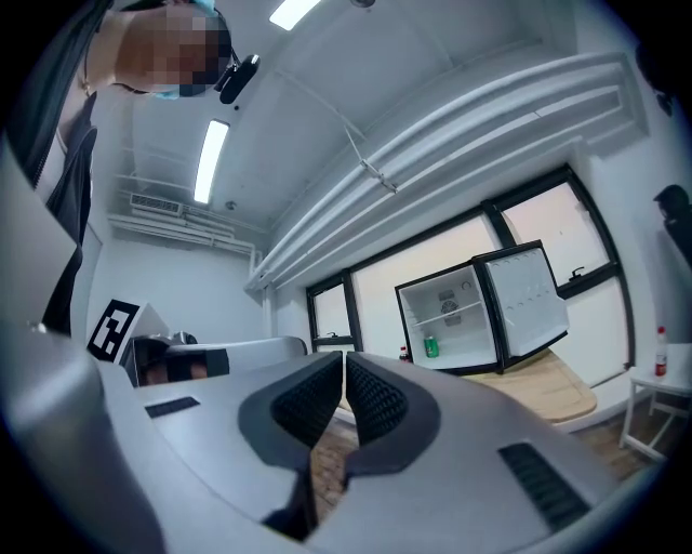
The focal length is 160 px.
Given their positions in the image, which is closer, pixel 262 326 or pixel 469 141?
pixel 469 141

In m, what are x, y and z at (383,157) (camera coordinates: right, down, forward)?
(0.239, -0.729, 0.892)

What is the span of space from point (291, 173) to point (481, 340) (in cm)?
280.5

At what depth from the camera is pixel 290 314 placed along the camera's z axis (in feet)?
8.017

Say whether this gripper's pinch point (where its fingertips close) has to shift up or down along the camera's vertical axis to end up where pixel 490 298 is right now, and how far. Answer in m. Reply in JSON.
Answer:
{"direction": "down", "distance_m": 0.044}

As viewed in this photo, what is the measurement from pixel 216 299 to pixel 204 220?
1.414 m

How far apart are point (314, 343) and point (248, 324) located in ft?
4.076

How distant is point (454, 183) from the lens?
102.2cm

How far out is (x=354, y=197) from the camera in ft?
4.117

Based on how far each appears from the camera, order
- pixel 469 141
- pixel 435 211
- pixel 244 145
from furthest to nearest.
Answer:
1. pixel 244 145
2. pixel 435 211
3. pixel 469 141

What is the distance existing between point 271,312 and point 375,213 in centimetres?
238.6

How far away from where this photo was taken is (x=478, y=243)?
1.117 metres

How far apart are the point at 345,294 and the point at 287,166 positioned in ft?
6.560

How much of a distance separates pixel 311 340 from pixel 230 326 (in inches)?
54.21

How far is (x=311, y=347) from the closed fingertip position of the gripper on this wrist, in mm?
2541

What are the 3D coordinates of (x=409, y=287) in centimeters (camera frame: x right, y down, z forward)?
(31.9, 7.5, 77.9)

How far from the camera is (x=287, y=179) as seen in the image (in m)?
2.233

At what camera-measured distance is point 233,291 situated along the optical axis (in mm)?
2527

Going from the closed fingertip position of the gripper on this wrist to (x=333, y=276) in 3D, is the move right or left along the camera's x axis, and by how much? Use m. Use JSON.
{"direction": "left", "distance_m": 0.161}

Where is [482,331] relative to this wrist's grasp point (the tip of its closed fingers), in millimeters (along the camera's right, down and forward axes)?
(701, 248, 543)

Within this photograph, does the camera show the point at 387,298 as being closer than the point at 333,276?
Yes

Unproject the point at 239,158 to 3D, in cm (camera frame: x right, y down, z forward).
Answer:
(-144.8, -155.4, 171.3)

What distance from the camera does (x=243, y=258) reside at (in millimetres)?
2910

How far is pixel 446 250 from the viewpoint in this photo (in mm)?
1319

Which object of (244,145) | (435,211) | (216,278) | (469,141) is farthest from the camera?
(216,278)

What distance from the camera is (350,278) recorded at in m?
2.066
